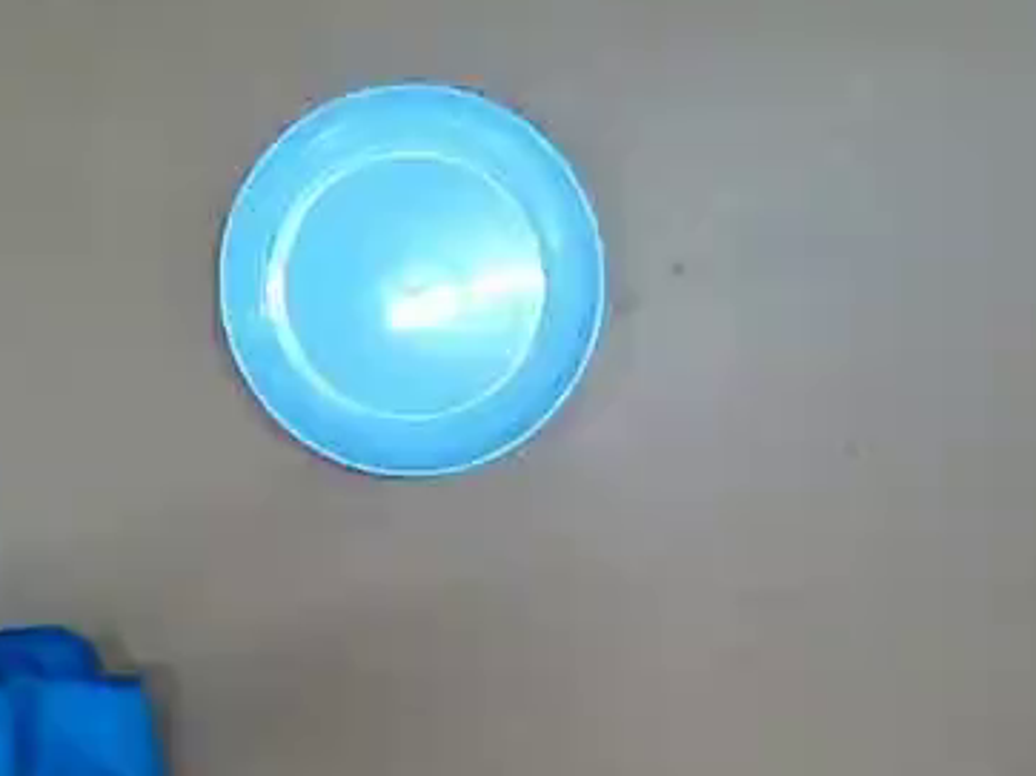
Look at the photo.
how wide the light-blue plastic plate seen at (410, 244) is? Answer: Maybe 0.197 meters.
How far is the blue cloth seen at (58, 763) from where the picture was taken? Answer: Looks like 0.595 meters.
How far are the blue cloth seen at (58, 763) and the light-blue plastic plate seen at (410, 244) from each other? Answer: Estimated: 0.335 meters.
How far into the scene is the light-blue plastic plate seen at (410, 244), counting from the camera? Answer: Estimated at 0.582 meters.
